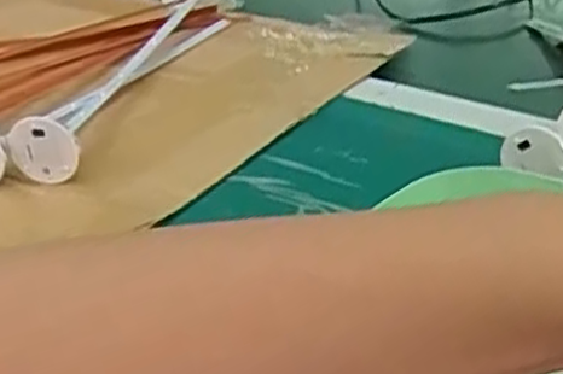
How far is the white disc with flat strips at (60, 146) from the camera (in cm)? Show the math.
Opposite edges: (7, 148), (229, 24)
Real size ~ 17.4 cm
Size in the image = sqrt((229 - 7)**2 + (148 - 24)**2) = 254 px
Focal length ~ 870 px
Distance = focal length * real size / size in the image = 870 * 17.4 / 254 = 59.6 cm
